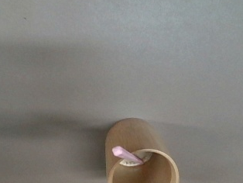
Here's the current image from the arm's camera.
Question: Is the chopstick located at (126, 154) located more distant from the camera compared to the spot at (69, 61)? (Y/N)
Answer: N

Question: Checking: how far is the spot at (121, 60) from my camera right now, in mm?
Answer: Looks like 424 millimeters.

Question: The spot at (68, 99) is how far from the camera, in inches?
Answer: Its depth is about 16.9 inches.

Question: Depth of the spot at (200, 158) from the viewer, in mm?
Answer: The camera is 460 millimeters from the spot at (200, 158).

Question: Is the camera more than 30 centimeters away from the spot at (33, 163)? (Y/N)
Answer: Y

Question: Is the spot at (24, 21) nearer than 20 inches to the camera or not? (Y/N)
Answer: Y

